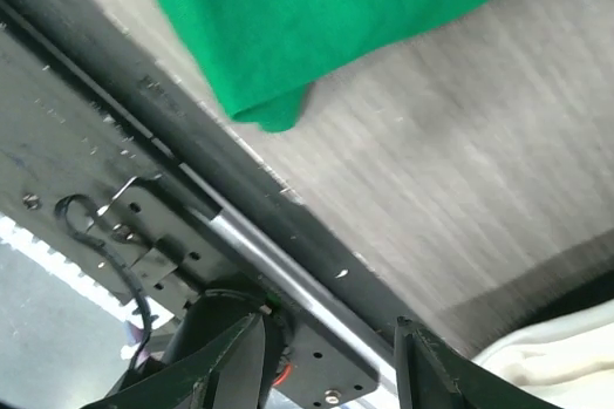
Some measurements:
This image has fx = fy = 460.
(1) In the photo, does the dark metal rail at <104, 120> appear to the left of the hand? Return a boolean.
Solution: True
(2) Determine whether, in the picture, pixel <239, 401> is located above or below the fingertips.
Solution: Below
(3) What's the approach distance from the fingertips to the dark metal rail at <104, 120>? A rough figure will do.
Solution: 5 in
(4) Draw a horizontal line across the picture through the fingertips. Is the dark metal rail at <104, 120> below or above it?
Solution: Above
